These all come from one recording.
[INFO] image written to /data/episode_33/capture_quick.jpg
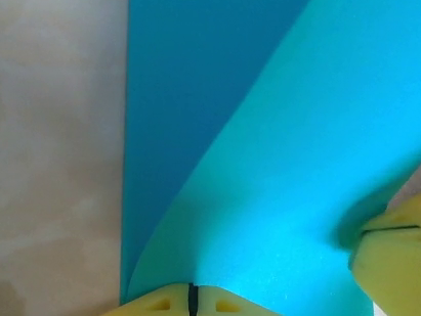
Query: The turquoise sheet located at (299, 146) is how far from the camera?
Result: 9.9 centimetres
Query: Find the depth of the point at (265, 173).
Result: 9.5 centimetres
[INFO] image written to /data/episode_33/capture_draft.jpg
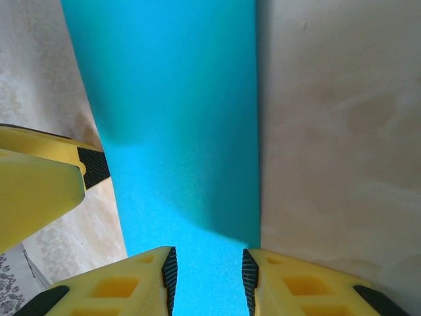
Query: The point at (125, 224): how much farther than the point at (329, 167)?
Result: 9.0 centimetres
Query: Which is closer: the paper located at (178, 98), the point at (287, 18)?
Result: the point at (287, 18)
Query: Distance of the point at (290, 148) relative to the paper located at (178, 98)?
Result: 4.3 centimetres
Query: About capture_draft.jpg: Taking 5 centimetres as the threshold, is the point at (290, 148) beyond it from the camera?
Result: yes
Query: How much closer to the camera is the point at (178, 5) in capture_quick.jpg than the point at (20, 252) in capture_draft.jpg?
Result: 54.6 centimetres
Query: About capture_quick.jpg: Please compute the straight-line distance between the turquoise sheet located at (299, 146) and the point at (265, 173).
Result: 1.1 centimetres
